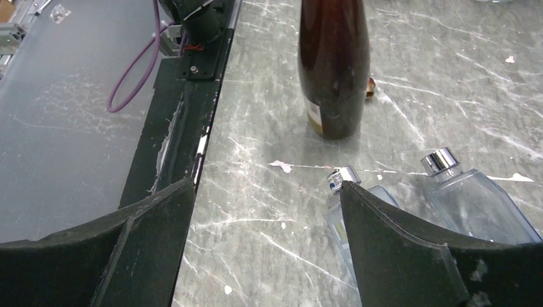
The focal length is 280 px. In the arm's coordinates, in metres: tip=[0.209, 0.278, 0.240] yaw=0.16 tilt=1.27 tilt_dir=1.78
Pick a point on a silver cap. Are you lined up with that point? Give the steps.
Silver cap: pixel (440, 160)
Going straight down, the gripper lands at: (304, 235)
Offset right in the picture ≈ 0.156 m
Offset up in the picture ≈ 0.067 m
Picture right, in the arm's axes = (cos(yaw), sin(yaw)) = (cos(0.16), sin(0.16)) = (0.987, 0.159)
Picture up, in the arm's axes = (-sin(yaw), cos(yaw)) = (-0.159, 0.987)
Move = offset right * picture right + offset up * picture up = 0.156 * (0.987, 0.159) + 0.067 * (-0.159, 0.987) = (0.143, 0.091) m
Goal = tip + move = (0.209, 0.278) + (0.143, 0.091) = (0.352, 0.369) m
Distance to move = sqrt(0.143^2 + 0.091^2) = 0.169 m
Lined up (within 0.02 m)? 0.169 >= 0.02, so no
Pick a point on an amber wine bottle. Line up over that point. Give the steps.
Amber wine bottle: pixel (334, 41)
Going straight down, the gripper lands at: (304, 235)
Offset right in the picture ≈ 0.048 m
Offset up in the picture ≈ 0.141 m
Picture right, in the arm's axes = (cos(yaw), sin(yaw)) = (cos(0.16), sin(0.16)) = (0.987, 0.159)
Picture up, in the arm's axes = (-sin(yaw), cos(yaw)) = (-0.159, 0.987)
Move = offset right * picture right + offset up * picture up = 0.048 * (0.987, 0.159) + 0.141 * (-0.159, 0.987) = (0.025, 0.147) m
Goal = tip + move = (0.209, 0.278) + (0.025, 0.147) = (0.234, 0.425) m
Distance to move = sqrt(0.025^2 + 0.147^2) = 0.149 m
Lined up before moving (within 0.02 m)? 0.149 >= 0.02, so no
